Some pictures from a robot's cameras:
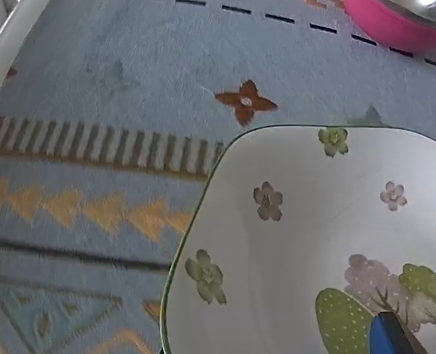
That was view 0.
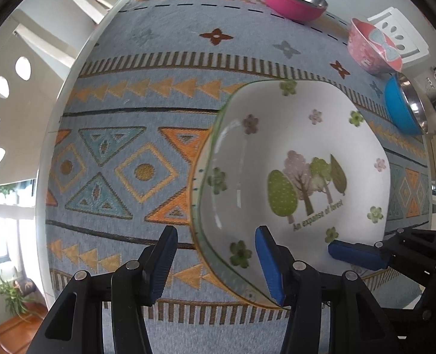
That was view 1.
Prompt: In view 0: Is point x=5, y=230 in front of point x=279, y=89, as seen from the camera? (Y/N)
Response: Y

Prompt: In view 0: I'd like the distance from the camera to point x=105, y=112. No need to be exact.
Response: 10 inches

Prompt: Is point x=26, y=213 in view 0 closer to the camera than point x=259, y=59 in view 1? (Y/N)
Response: N

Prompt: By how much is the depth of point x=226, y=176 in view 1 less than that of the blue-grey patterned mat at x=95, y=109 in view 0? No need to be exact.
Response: 5 inches

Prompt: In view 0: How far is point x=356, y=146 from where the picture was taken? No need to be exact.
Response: 7 inches

